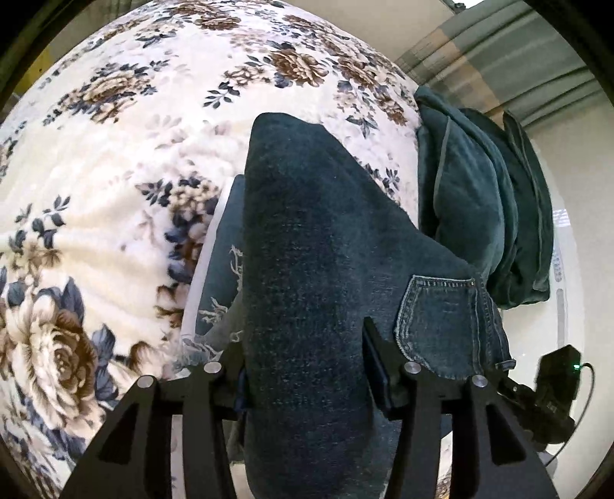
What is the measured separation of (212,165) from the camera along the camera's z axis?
28.1cm

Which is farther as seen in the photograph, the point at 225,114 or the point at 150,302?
the point at 225,114

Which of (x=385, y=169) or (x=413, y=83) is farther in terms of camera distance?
(x=413, y=83)

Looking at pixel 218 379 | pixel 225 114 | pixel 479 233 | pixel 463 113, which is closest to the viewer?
pixel 218 379

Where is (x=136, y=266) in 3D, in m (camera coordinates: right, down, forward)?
(-0.191, 0.007, 0.209)

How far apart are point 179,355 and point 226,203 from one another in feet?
0.61

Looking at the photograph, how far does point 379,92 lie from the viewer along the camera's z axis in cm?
55.1

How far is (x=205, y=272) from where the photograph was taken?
0.783ft

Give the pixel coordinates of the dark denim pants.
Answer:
(307, 269)

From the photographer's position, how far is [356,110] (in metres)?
0.47

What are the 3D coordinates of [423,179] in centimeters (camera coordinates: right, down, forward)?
(28.8, -20.3, 52.4)

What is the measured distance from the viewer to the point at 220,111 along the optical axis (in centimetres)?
30.1

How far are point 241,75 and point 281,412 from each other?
0.50 metres

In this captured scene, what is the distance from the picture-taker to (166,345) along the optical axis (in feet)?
0.69

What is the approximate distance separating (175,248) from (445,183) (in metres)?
0.53

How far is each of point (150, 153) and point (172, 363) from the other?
263 millimetres

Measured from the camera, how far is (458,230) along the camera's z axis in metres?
0.41

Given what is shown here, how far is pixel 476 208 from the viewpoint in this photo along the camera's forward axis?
39.3 centimetres
